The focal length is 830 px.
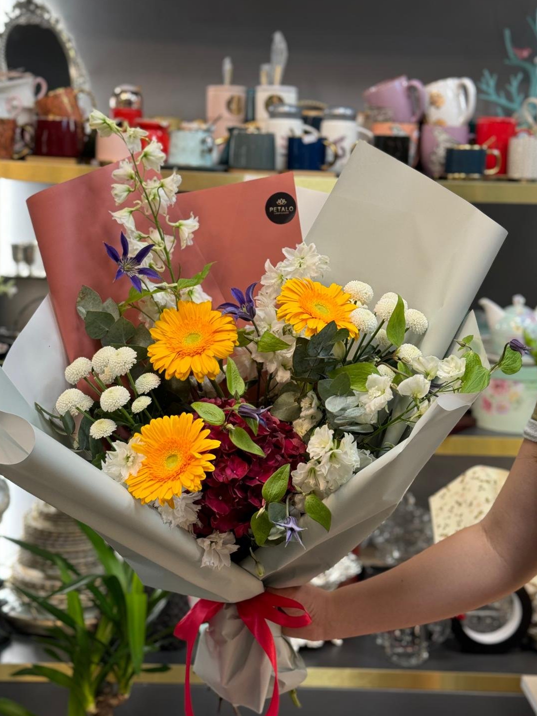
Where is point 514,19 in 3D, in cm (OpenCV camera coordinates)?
(56, -77, 189)

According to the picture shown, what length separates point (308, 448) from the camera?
0.63 m

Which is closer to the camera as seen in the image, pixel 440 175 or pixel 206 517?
pixel 206 517

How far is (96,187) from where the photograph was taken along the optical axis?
77cm

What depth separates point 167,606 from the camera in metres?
1.72

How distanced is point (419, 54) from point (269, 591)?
1467 millimetres

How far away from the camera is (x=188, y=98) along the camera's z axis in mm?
1898

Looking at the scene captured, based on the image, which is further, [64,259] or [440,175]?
[440,175]

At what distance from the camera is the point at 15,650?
1679 mm

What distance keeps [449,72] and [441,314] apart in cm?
136

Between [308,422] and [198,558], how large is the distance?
0.50ft

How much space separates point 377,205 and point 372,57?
4.20 feet

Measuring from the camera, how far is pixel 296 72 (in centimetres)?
190

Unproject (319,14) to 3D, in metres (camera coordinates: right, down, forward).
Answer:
(0.11, -0.78, 1.87)

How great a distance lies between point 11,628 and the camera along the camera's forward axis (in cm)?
175

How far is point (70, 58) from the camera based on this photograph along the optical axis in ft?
5.89

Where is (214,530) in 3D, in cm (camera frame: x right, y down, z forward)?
(-5, 15, 72)

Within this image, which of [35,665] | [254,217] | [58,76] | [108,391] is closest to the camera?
[108,391]

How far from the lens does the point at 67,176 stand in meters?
1.56

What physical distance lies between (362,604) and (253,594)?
17 cm

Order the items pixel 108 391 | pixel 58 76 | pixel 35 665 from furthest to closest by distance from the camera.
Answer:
1. pixel 58 76
2. pixel 35 665
3. pixel 108 391

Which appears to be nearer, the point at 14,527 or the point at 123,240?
the point at 123,240

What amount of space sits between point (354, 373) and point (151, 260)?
0.21 m
